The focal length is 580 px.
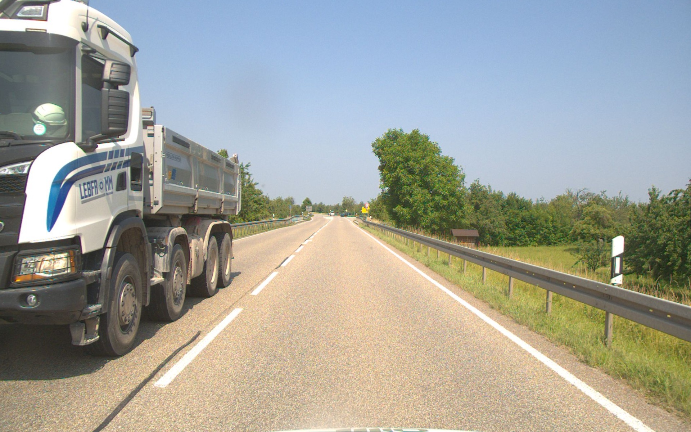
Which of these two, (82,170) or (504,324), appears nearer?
(82,170)

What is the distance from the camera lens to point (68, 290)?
573cm

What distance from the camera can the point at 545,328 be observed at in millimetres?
7750

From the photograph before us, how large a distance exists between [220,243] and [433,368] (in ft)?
20.9

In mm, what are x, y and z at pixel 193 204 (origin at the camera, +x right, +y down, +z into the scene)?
(-2486, -121, 9159)

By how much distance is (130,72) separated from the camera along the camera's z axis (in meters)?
6.52

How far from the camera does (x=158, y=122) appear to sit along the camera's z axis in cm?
642

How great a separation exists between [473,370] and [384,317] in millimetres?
2968

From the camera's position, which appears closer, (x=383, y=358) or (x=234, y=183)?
(x=383, y=358)

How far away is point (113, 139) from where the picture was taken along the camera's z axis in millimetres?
6125

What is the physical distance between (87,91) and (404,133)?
51475 millimetres

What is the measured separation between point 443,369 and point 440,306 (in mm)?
4057

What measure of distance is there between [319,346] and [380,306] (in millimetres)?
3043

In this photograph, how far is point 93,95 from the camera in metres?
7.66

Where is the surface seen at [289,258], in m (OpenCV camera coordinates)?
(-2.04, 1.44, 19.16)

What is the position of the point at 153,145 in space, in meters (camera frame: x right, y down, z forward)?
(-2.18, -0.71, 6.42)

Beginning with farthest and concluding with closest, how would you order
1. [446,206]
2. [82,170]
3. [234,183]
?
[446,206] > [234,183] > [82,170]

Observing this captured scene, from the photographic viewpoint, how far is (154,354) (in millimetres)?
6164

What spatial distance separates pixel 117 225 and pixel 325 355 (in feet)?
8.41

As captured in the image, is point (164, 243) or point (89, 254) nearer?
point (89, 254)

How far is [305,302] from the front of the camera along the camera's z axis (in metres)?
9.96

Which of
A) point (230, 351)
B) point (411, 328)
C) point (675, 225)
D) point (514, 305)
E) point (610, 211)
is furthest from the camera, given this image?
point (610, 211)

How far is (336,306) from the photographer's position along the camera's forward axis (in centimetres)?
948
